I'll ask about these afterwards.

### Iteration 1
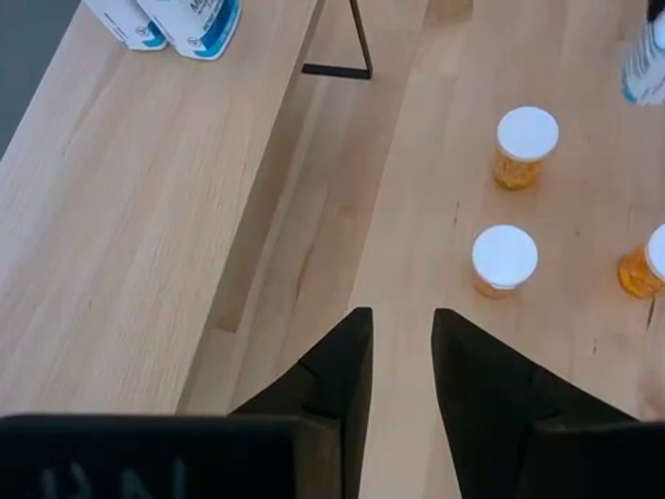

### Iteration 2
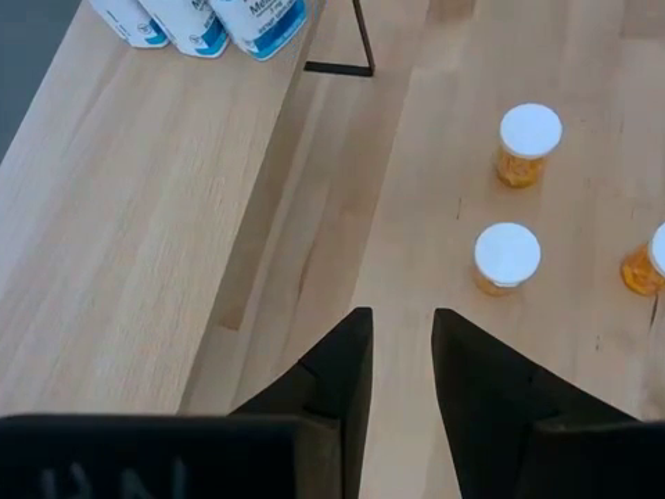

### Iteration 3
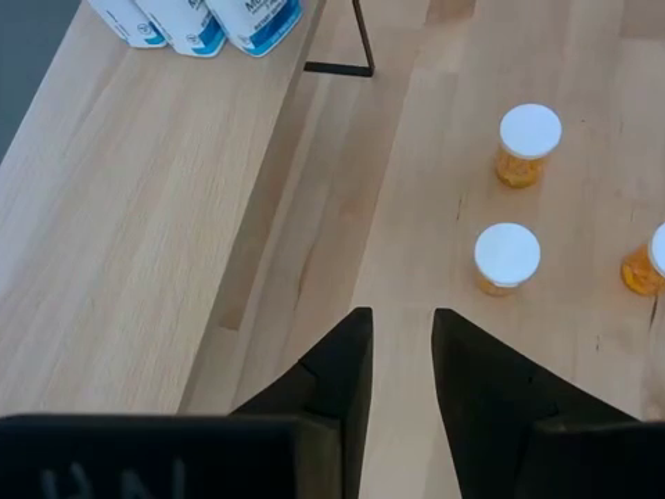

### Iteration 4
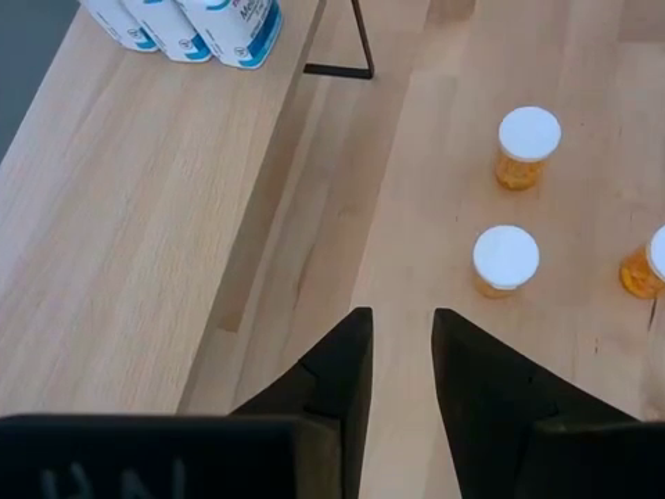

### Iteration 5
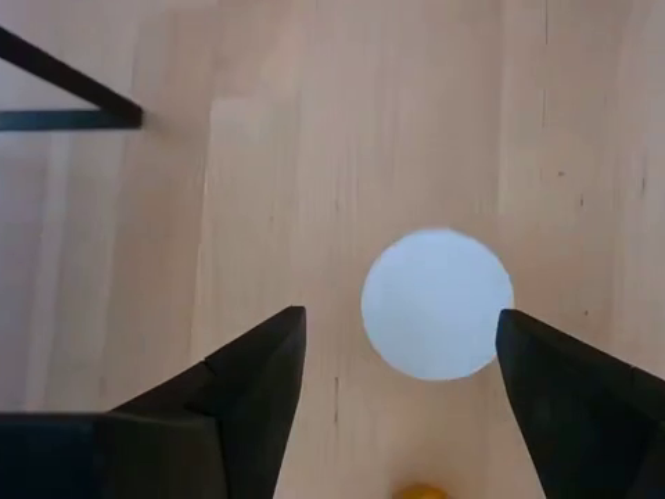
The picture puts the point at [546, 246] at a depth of 18.4 cm.
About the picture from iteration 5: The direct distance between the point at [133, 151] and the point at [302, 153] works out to 9.2 cm.
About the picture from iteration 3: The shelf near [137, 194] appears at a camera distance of 29.4 cm.
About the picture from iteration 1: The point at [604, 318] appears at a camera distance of 34.2 cm.
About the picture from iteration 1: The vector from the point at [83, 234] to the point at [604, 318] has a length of 38.3 cm.
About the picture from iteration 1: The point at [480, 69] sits 43.7 cm from the camera.
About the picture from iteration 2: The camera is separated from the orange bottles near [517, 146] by 33.4 cm.
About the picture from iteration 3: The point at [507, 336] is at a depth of 35.5 cm.
